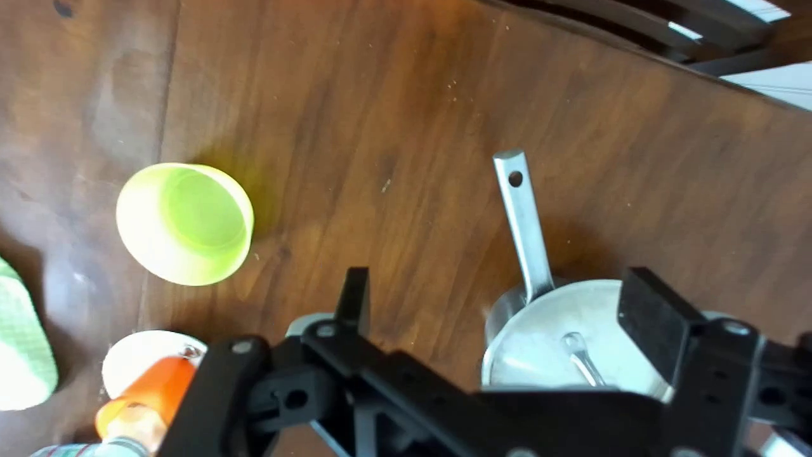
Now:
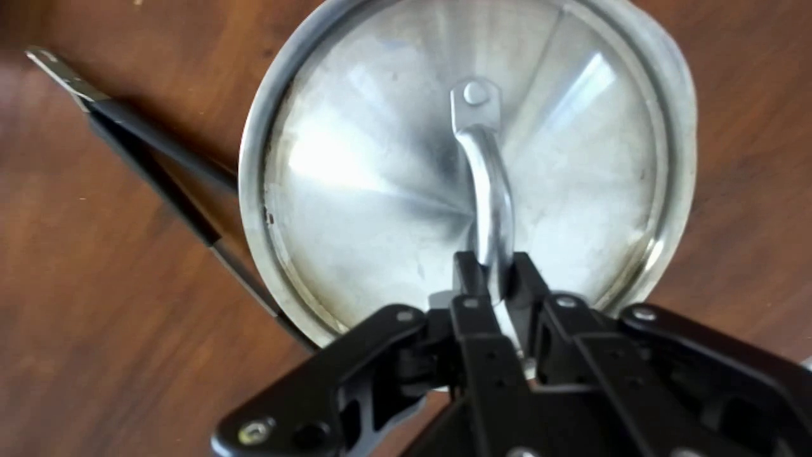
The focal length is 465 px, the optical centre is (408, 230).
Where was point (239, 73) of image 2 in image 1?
hidden
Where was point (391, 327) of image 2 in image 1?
on the gripper
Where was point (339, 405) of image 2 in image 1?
on the gripper
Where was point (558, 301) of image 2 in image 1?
on the gripper
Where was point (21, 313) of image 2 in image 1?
out of view
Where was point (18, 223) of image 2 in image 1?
out of view
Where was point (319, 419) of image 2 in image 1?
on the gripper
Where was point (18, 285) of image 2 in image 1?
out of view
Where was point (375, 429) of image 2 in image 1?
on the gripper
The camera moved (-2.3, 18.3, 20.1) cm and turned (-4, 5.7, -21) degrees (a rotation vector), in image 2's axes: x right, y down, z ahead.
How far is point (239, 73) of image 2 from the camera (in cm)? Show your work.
Same point in image 1: hidden, so can't triangulate
Depth by eye ≈ 32.2 cm
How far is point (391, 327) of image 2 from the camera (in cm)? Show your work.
Same point in image 1: it moves with the camera, so can't triangulate
Depth by eye ≈ 11.5 cm
